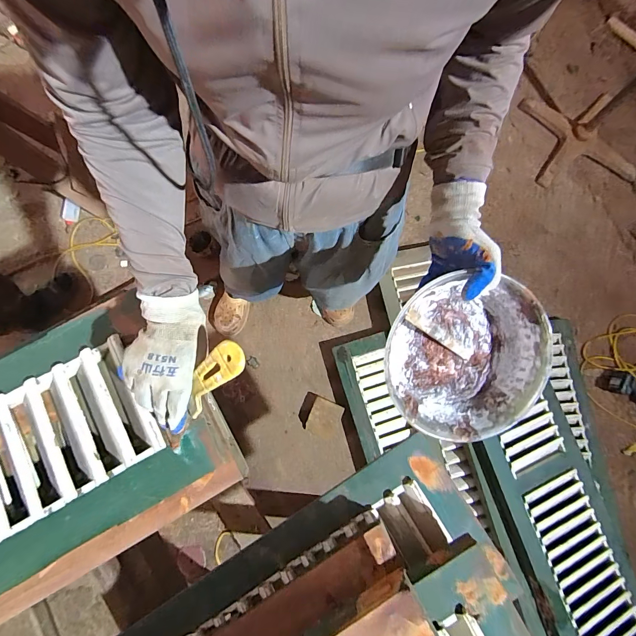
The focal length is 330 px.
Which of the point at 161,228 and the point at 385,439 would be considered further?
the point at 385,439

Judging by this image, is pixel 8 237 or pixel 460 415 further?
pixel 8 237

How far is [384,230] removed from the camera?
55.0cm

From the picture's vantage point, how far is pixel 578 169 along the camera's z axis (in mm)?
1283

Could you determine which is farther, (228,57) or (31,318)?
(31,318)

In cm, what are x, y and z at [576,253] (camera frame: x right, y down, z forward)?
(101.7, -25.5, 127.7)

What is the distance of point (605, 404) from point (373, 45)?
1536 mm

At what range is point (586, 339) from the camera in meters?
1.237

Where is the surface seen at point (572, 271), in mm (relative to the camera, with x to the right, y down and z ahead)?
(1005, -184, 1281)

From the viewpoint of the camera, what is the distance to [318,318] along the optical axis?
1298 mm

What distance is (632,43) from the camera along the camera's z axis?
1344 mm

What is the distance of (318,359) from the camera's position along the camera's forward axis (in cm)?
128.0

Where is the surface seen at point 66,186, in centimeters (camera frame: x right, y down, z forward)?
(-89.0, -47.1, 120.5)

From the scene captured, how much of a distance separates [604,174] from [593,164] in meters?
0.058

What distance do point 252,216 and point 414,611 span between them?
1.733 feet

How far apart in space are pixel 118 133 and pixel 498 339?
1.670 feet

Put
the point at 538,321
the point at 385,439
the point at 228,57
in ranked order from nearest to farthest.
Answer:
1. the point at 228,57
2. the point at 538,321
3. the point at 385,439

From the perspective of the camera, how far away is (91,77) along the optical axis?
268mm

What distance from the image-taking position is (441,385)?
0.462m

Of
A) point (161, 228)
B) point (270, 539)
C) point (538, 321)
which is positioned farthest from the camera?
point (270, 539)

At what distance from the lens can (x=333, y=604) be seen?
0.479 metres

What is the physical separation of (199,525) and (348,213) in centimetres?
126.4

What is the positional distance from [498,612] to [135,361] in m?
0.562
